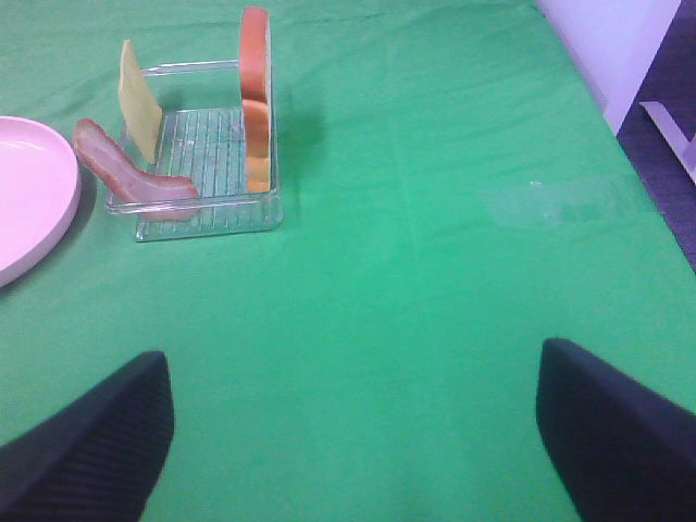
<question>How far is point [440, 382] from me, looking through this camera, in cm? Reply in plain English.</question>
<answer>It's 36.8 centimetres away.</answer>
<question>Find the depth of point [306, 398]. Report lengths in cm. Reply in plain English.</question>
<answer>Estimated at 36.2 centimetres.</answer>
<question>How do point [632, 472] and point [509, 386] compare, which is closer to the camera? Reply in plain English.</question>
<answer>It's point [632, 472].</answer>
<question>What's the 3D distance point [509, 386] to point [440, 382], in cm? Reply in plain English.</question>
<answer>Just about 4.5 centimetres.</answer>
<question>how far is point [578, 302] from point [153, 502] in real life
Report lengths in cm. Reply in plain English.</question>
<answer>Somewhere around 31.7 centimetres.</answer>
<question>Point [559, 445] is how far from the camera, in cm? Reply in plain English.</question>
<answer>The camera is 11.1 centimetres from point [559, 445].</answer>
